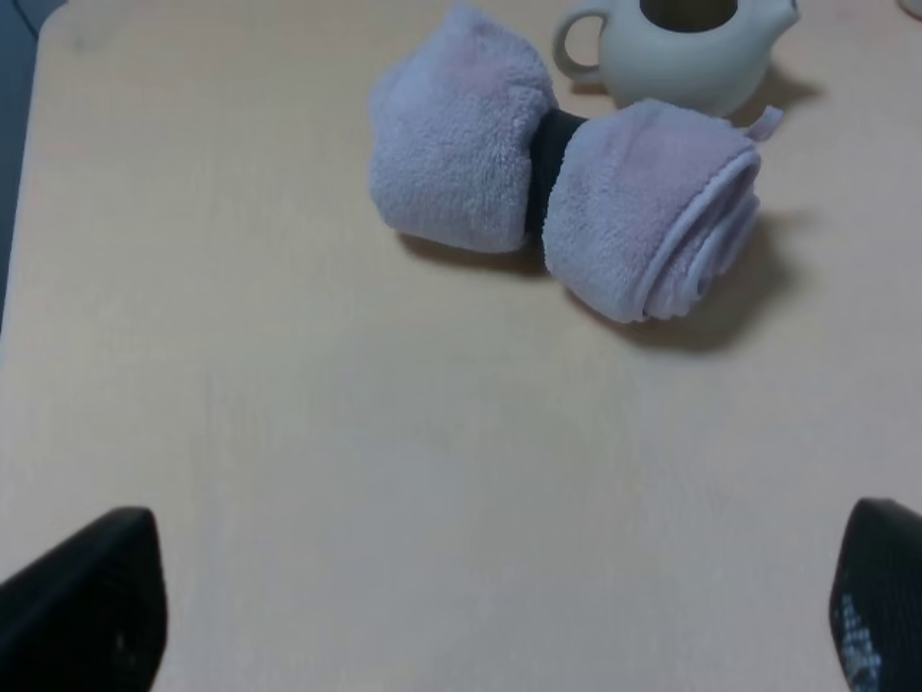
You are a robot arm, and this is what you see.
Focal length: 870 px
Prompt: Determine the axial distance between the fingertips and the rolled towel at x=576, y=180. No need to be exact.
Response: about 27 cm

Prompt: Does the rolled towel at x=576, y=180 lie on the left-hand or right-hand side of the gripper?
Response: right

